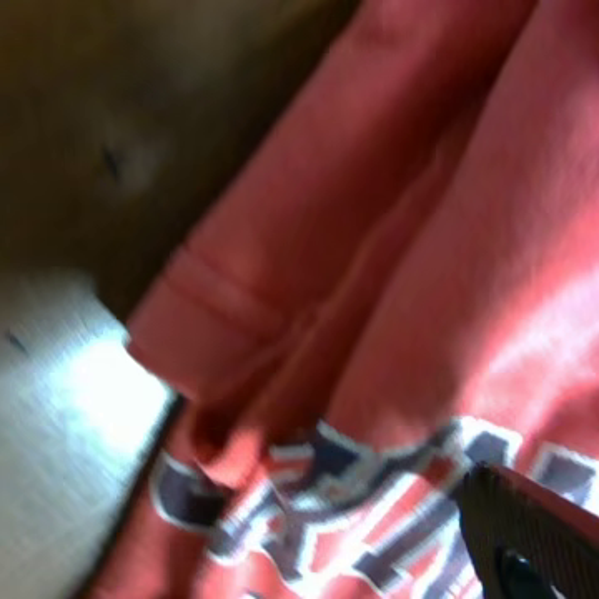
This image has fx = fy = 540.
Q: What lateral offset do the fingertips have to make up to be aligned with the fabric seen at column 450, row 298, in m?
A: 0.039 m to the right
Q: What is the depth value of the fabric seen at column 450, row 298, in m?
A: 0.093 m
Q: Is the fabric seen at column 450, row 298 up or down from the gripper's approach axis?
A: up
